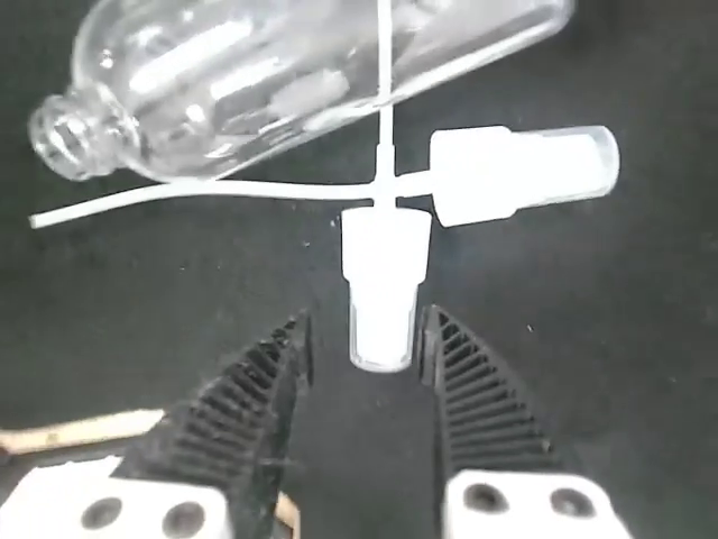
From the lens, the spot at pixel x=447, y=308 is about 6.2 inches away.
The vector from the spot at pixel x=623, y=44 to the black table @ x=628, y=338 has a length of 3.5 inches.
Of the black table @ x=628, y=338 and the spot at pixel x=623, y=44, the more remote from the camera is the black table @ x=628, y=338.
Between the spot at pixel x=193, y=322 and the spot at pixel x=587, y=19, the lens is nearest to the spot at pixel x=587, y=19.
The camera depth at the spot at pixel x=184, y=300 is 6.2 inches.
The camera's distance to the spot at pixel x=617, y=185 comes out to 5.5 inches.
